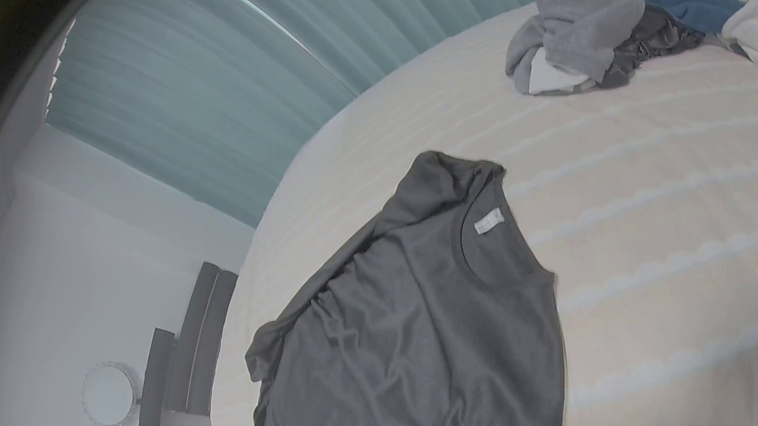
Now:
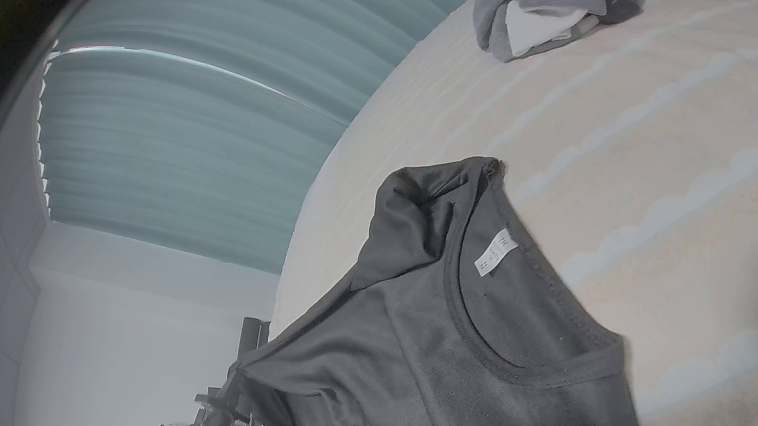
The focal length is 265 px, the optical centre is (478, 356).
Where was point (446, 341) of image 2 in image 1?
[447, 269]
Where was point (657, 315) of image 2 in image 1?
[575, 262]
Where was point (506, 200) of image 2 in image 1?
[502, 193]
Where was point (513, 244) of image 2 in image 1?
[501, 218]
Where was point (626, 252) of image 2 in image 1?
[565, 231]
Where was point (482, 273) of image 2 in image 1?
[478, 232]
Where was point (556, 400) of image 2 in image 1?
[514, 300]
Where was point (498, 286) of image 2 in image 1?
[487, 241]
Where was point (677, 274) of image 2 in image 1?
[589, 244]
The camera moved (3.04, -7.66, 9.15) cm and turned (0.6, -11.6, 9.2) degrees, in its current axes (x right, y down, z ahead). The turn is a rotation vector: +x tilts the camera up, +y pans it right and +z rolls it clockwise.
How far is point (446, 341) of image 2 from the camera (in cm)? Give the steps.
In image 1: (447, 269)
Lens distortion: small
Corrected for the turn = (447, 269) rotated by (-0.6, 11.6, -9.2) degrees = (487, 274)
Parallax in y = 274 - 341 = -67 px
Pixels from centre = 274 - 356 = -82 px
Depth = (focal length * move down - pixels from centre * move ahead) / parallax = (265 * (-7.66) - (-82) * 9.15) / (-67) = (-2029.9 - (-750.3)) / (-67) = -1279.6 / (-67) = 19.1 cm
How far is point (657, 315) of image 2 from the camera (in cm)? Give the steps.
In image 1: (575, 262)
Lens distortion: too large to triangulate
Depth by eye ≈ 10.6 cm
